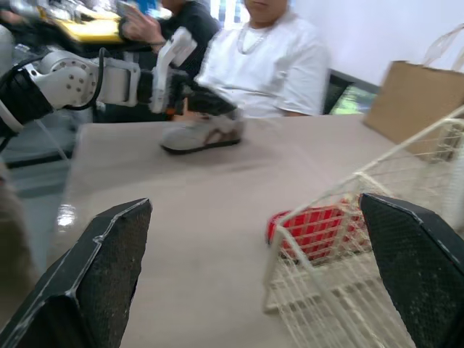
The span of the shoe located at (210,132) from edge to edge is 51 millimeters.
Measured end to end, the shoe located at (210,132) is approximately 146 millimeters.
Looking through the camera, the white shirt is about 845 millimeters away.
